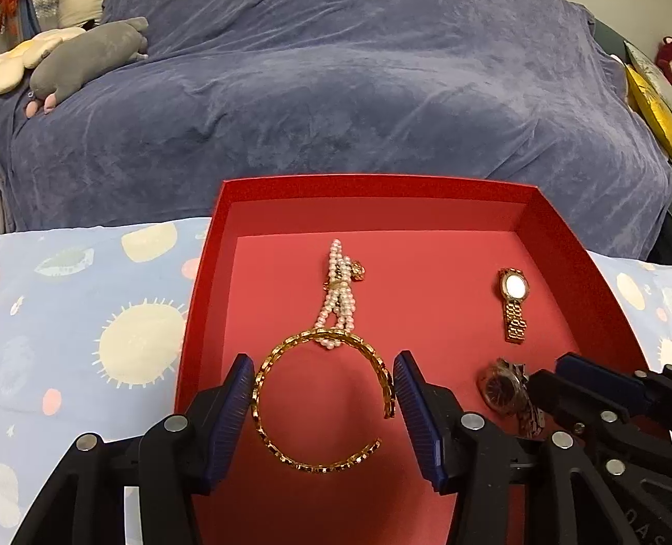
- How do pixel column 237, row 388 and the red tray at column 426, row 188 compare, which is closer to the camera?
= pixel column 237, row 388
- Check whether pixel column 390, row 294 lies at a greater depth than pixel column 317, row 541. Answer yes or no.
= Yes
- Determine whether pixel column 203, row 316 is positioned at a distance of less than 9.9 cm from the camera. Answer yes or no.
= No
- Let me know the depth of pixel column 261, row 295. Report lengths in cm. Just the number.
= 19.2
